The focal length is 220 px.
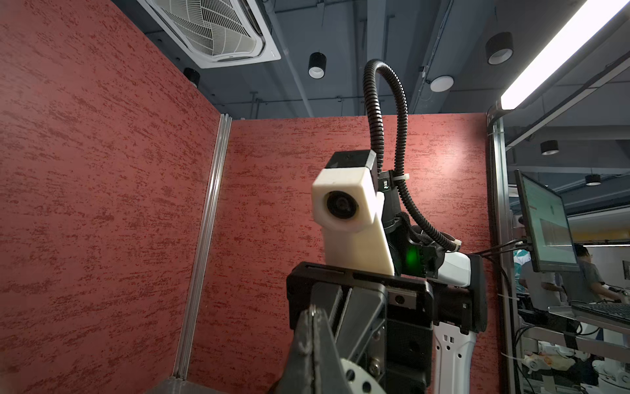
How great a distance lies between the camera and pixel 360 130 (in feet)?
2.79

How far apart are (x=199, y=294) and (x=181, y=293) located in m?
0.06

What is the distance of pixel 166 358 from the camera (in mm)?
752

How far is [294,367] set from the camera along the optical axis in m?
0.07

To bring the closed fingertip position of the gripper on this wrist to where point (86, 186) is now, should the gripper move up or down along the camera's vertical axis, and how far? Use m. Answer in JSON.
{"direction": "up", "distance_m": 0.070}

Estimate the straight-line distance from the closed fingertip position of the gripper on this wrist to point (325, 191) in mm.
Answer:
62

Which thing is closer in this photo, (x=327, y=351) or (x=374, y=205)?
(x=327, y=351)

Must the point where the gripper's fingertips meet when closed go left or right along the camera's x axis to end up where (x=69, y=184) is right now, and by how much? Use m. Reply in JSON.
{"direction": "left", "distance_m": 0.520}

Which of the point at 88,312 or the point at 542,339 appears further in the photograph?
the point at 542,339

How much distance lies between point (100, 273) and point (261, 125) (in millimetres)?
685

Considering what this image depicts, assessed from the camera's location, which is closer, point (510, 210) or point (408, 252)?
point (408, 252)

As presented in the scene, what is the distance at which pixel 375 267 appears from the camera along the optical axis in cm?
15.8

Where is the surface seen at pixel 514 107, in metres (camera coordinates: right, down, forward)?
(0.560, -0.229, 0.613)

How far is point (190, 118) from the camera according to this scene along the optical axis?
2.605 ft

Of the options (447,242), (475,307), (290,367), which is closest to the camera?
(290,367)

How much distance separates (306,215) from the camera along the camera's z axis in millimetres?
828

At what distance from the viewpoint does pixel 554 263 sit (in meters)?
0.55

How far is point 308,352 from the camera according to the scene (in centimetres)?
7.1

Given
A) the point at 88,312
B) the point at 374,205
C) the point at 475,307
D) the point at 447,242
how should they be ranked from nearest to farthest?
the point at 374,205, the point at 447,242, the point at 475,307, the point at 88,312

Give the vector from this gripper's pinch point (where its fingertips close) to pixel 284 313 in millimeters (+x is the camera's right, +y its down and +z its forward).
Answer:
(-97, 332, 679)

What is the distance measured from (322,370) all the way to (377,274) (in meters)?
0.10

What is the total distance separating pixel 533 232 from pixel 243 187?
2.941 feet

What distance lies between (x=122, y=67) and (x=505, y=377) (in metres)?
1.26

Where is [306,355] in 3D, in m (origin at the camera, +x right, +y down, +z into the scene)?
(-0.002, 0.047, 0.070)

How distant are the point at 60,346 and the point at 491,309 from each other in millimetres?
1077

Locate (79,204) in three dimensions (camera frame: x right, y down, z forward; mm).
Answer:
(-520, 18, 492)

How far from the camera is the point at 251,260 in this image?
33.06 inches
